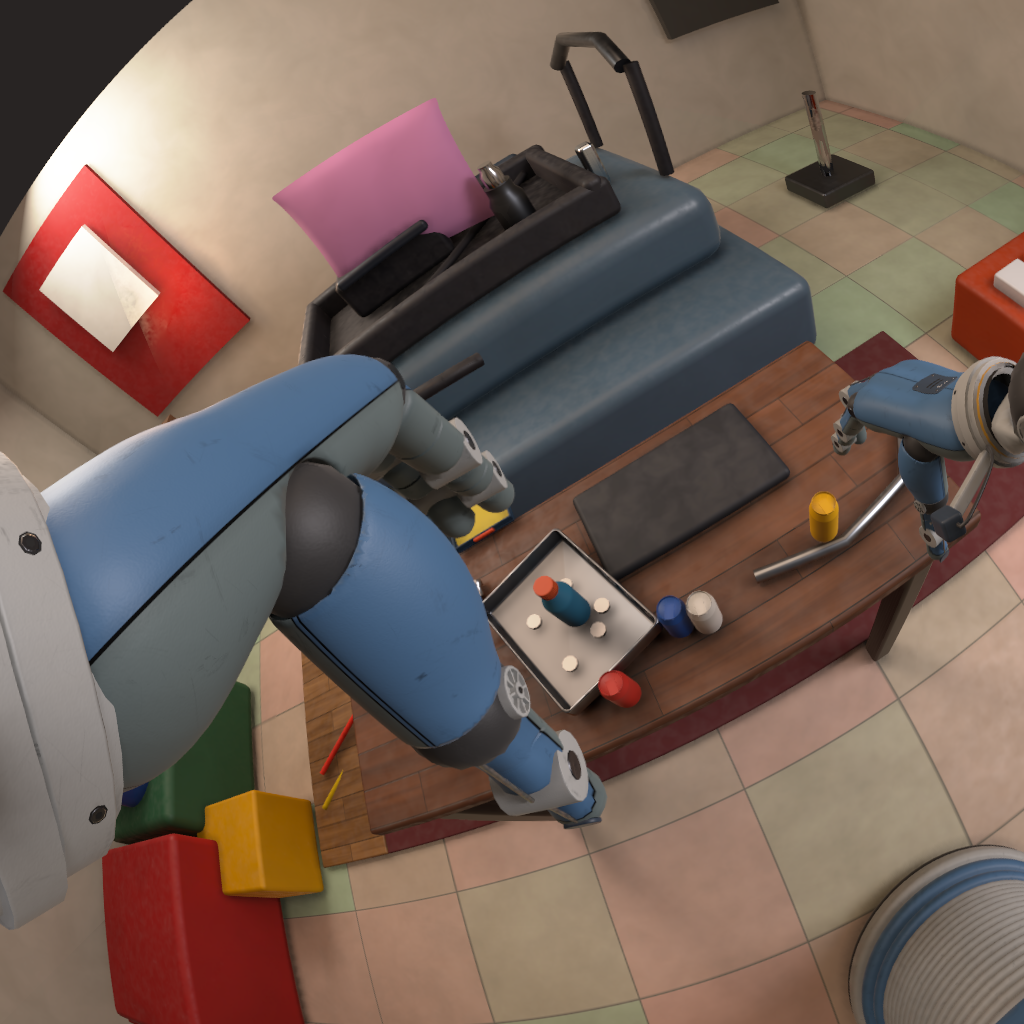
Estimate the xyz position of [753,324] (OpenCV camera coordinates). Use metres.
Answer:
(0.797, -0.619, 1.542)

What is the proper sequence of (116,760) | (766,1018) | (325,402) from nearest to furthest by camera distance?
1. (116,760)
2. (325,402)
3. (766,1018)

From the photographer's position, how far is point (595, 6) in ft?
6.87

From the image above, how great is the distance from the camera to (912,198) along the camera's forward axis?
185.9 cm

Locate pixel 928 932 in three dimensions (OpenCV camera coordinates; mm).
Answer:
(858, 867, 587)

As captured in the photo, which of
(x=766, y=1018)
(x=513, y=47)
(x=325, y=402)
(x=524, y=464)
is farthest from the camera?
(x=513, y=47)

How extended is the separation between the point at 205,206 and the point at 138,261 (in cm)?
56.8

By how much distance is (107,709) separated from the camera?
0.06m

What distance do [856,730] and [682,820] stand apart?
0.55 meters

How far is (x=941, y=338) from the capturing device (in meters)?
1.50

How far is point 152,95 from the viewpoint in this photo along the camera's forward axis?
71.42 inches

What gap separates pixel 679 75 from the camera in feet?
8.22

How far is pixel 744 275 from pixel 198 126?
9.810 feet

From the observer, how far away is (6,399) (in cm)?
260.1

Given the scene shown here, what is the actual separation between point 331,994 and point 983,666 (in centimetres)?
254.1

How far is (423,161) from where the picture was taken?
161.9cm

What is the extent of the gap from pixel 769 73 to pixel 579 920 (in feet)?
15.78

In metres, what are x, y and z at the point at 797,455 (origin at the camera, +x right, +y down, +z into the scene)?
(0.488, -0.097, 0.809)

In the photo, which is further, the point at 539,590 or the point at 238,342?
the point at 238,342

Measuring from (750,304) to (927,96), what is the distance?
261.1 centimetres

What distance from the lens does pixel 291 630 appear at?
114mm

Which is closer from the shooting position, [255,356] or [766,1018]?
[766,1018]

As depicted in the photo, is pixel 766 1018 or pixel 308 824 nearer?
pixel 766 1018
